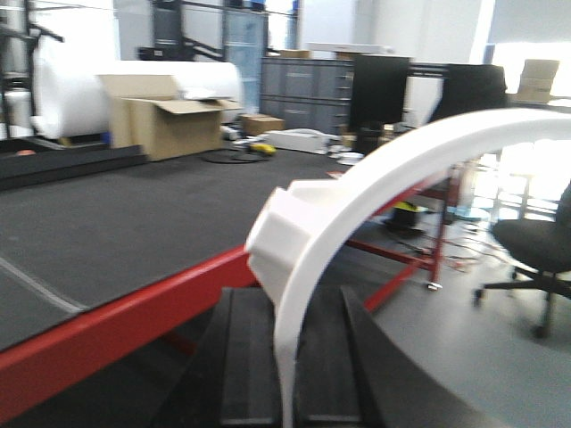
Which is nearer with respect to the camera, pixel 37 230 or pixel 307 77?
pixel 37 230

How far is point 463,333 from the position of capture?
338.7 cm

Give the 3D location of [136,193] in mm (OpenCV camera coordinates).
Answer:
(-424, -20, 1260)

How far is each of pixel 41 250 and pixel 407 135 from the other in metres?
0.95

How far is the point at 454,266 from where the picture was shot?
4.45m

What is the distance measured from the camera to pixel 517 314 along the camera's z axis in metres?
3.66

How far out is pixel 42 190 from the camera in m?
1.27

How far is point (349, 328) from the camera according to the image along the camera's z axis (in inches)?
3.59

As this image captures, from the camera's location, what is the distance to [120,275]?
815 mm

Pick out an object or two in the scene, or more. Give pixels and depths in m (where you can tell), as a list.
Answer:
- open brown cardboard box (165, 124)
- red-framed dark-topped table (134, 223): 1.037 m

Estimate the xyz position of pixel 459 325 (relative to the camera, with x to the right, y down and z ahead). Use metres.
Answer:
(1.384, 0.992, 3.500)

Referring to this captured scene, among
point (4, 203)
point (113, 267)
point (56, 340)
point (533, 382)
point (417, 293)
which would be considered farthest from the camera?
point (417, 293)

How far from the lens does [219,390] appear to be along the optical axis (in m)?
0.07

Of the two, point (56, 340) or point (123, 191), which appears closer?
point (56, 340)

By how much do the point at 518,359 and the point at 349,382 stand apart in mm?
3603

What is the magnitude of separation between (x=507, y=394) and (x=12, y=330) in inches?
117.55

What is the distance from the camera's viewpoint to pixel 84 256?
0.88 metres

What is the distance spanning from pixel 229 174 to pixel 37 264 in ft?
2.51
